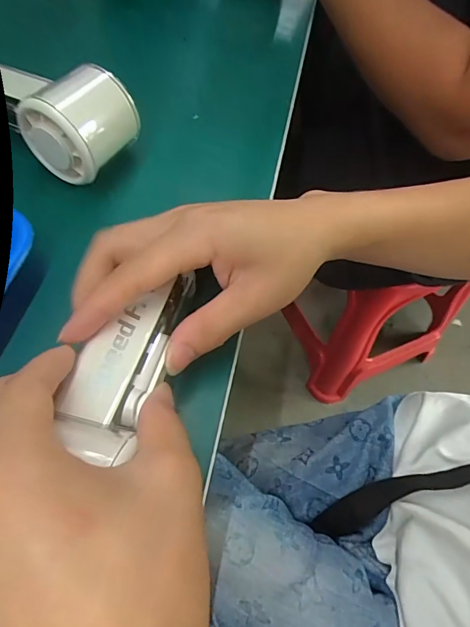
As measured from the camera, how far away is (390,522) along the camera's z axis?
0.334 m

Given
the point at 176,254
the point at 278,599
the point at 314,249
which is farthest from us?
the point at 278,599

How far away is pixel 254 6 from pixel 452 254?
358mm

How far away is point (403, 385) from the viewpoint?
1074mm

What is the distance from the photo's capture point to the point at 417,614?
0.919ft

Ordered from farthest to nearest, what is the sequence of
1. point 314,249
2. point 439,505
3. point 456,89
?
1. point 456,89
2. point 439,505
3. point 314,249

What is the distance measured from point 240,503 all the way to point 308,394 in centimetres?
71.8

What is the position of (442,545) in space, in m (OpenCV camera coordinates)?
(0.150, 0.167, 0.298)

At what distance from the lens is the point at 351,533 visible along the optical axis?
13.46 inches

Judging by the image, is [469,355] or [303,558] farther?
[469,355]

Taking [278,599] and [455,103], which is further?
[455,103]

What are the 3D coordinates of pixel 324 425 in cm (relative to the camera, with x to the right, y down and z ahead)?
(8.9, 11.2, 41.1)

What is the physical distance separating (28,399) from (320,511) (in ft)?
0.954

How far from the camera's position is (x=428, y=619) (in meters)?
0.278

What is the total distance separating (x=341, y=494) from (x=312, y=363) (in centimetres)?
58.7

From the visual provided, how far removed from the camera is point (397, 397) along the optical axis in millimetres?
404

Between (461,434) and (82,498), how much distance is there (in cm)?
31.9

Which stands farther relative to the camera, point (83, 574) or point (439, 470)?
point (439, 470)

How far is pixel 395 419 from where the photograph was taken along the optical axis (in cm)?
37.5

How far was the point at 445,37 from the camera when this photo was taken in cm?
34.1

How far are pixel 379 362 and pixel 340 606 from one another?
2.180 feet

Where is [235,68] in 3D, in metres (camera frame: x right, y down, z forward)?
(0.001, -0.291, 0.490)

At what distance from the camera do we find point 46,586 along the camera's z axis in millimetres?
106
